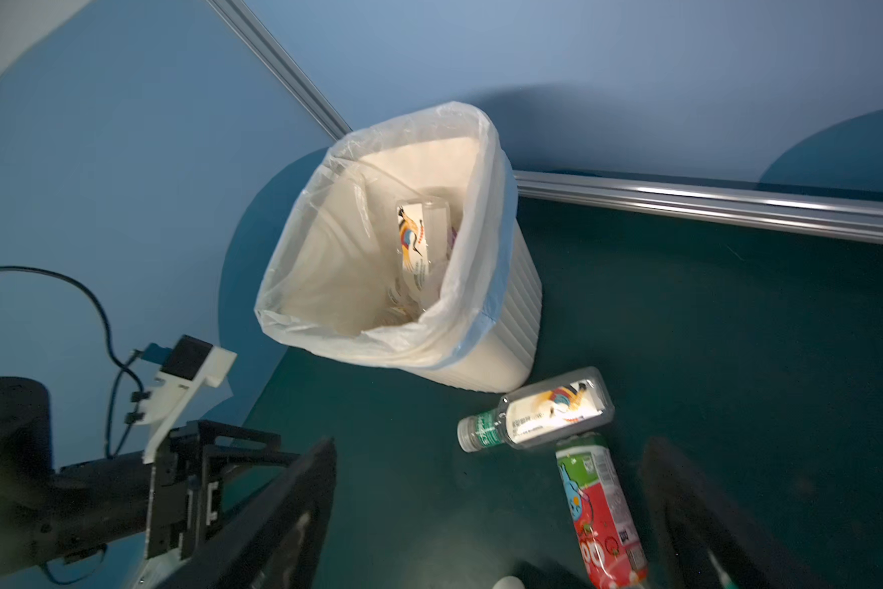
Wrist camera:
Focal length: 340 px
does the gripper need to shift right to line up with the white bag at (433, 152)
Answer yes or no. No.
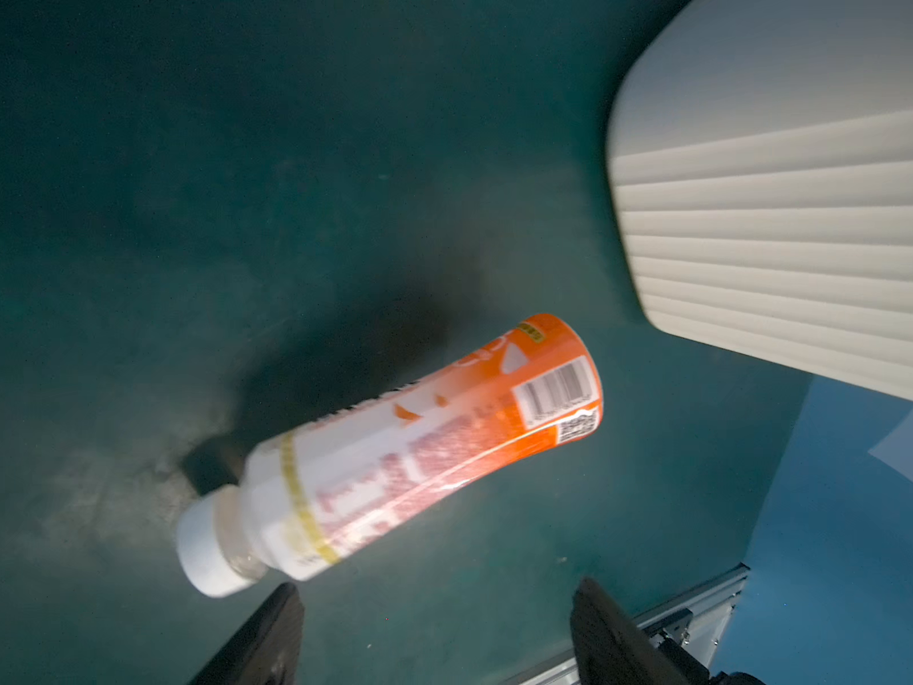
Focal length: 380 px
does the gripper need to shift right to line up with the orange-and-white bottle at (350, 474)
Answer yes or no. No.
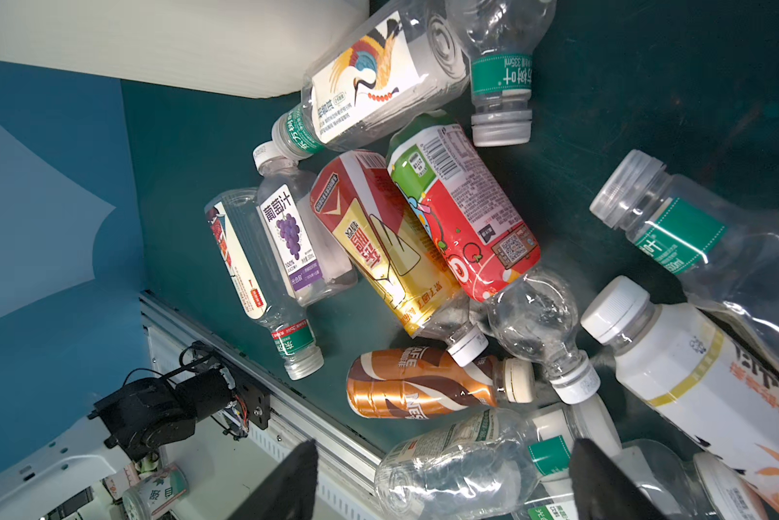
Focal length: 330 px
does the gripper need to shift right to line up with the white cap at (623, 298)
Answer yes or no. Yes.
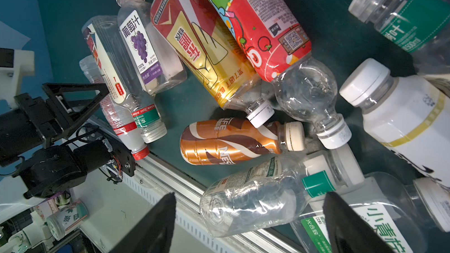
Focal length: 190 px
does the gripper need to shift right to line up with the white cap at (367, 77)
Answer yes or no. Yes.
